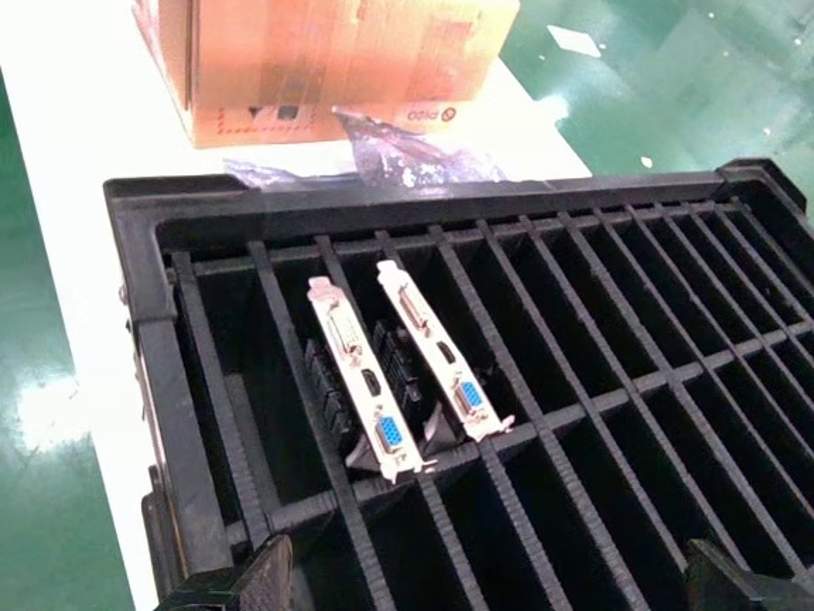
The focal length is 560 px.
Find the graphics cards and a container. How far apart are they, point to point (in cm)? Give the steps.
Graphics cards: at (361, 382), depth: about 25.2 cm
Container: at (142, 326), depth: about 23.2 cm
Gap in the image plane: about 9.3 cm
Depth gap = 25.2 - 23.2 = 2.0 cm
Straight-line distance = sqrt(gap in the image plane^2 + depth gap^2) = sqrt(9.3^2 + 2.0^2) = 9.5 cm
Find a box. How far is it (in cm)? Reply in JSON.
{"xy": [325, 43], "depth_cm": 47.1}
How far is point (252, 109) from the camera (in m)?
0.490
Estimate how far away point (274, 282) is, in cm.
29.4
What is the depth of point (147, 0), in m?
0.500
